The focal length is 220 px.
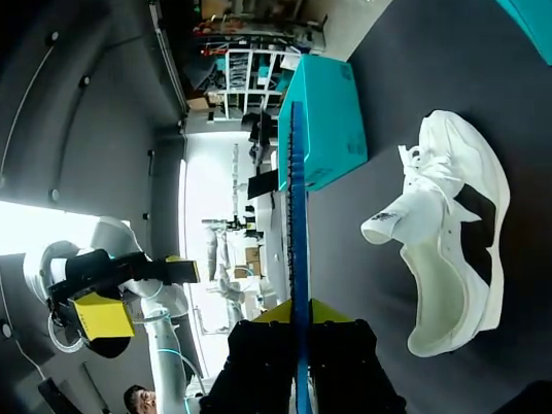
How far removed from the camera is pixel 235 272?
424.7cm

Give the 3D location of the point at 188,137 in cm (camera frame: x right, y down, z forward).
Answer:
(-207.0, -163.3, 462.9)

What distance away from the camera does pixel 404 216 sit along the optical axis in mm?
158

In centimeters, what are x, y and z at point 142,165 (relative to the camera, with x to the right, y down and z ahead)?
(-295.3, -94.3, 406.0)

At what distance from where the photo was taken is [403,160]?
217mm

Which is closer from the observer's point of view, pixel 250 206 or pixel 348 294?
pixel 348 294

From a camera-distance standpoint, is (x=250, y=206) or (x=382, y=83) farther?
(x=250, y=206)

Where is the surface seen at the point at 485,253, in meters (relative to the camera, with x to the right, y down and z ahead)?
(0.201, 0.043, 0.132)

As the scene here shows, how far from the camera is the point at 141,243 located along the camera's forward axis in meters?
3.956

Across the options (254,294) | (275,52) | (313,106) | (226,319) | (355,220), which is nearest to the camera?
(313,106)

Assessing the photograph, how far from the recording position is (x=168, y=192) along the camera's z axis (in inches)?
177.07

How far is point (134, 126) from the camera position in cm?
349.4

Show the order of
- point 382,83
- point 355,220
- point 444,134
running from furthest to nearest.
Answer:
point 355,220, point 382,83, point 444,134

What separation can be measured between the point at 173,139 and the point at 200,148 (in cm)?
79.7

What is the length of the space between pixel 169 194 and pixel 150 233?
3.251ft

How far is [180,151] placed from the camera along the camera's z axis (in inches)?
181.72

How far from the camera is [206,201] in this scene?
4.507m

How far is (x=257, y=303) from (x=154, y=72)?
4939 millimetres

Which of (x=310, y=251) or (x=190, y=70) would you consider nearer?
(x=310, y=251)

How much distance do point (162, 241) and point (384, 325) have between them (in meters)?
4.918

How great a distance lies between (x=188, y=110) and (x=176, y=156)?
1.180 metres

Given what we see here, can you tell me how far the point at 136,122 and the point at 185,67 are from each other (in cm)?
172.2

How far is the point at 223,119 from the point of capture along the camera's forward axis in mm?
4677
